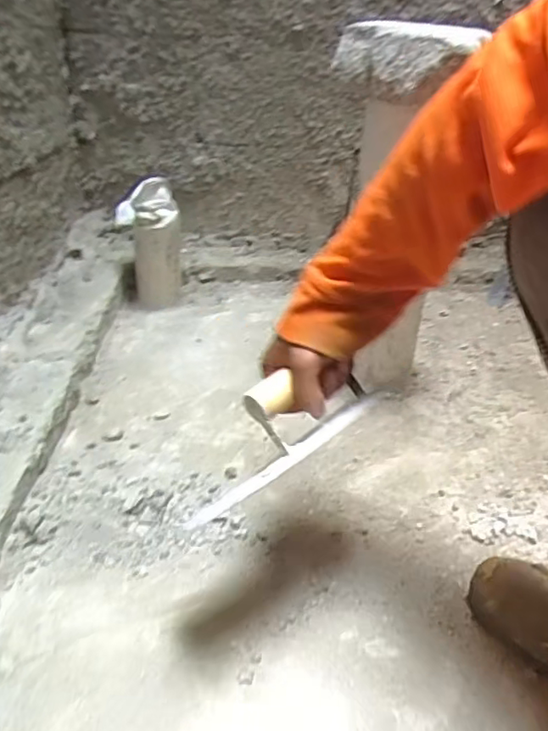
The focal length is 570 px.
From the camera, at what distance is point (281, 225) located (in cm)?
138.7

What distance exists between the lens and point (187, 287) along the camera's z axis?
130.0 cm

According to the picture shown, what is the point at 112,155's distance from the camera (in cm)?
127.2

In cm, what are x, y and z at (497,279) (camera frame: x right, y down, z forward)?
(51.1, -19.7, 130.4)

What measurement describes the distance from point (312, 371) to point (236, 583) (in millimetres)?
249

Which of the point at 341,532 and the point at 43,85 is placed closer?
the point at 341,532

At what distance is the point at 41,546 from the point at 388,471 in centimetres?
42.3

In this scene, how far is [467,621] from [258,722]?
0.221 m

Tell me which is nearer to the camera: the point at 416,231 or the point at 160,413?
the point at 416,231

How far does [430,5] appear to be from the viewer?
122.3 cm

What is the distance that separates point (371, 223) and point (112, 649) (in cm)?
43.6

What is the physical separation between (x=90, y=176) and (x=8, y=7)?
416mm

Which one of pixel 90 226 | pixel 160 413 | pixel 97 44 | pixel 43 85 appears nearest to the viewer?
pixel 160 413

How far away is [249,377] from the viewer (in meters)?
0.956

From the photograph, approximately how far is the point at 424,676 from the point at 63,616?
1.111ft

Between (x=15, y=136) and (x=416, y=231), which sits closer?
(x=416, y=231)

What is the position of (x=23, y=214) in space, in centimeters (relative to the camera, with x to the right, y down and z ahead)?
(-42.8, -25.9, 97.4)

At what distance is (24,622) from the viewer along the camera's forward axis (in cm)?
54.1

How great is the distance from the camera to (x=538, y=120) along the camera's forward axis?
0.317 m

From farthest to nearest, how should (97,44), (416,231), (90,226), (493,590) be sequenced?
(90,226)
(97,44)
(493,590)
(416,231)

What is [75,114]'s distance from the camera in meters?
1.203

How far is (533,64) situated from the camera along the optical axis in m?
0.322

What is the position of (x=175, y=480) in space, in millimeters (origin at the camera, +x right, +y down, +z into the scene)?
(-123, 143, 710)
